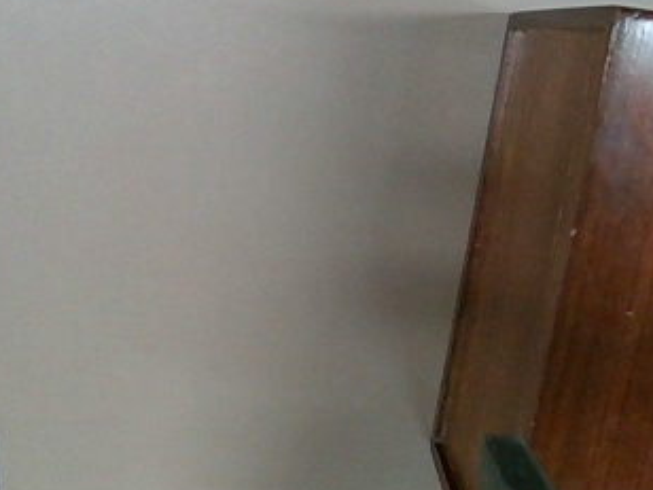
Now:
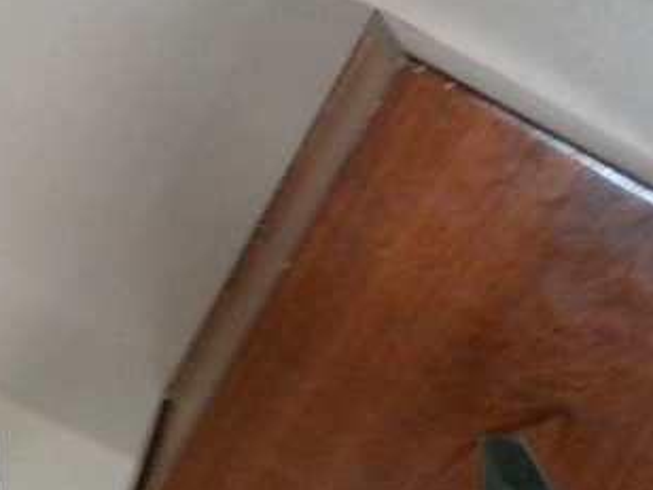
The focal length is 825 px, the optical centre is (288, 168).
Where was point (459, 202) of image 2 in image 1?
out of view
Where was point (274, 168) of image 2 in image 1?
[466, 189]
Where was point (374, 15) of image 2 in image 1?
[513, 19]
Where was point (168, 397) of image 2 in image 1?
[439, 440]
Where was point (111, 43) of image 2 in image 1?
[284, 128]
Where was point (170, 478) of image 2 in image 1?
hidden
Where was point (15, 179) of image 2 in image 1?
[235, 283]
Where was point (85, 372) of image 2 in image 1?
[351, 445]
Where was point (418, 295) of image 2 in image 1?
out of view
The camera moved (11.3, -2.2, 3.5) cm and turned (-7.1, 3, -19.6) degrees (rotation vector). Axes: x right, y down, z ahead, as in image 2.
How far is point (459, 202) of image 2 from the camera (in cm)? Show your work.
In image 1: out of view, so can't triangulate
Estimated depth ≈ 37.8 cm
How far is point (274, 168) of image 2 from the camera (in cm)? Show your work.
In image 1: (466, 189)
Lens distortion: small
Without the rotation = (466, 189) rotated by (7.1, -3, 19.6) degrees = (422, 140)
Shift in x = 422 - 274 = 148 px
Pixels from centre = 422 - 288 = 134 px
Depth = (focal length × move right - pixels from centre × move ahead) / shift = (825 × 11.3 - 134 × 3.5) / 148 = (9322.5 - 469) / 148 = 8853.5 / 148 = 59.8 cm
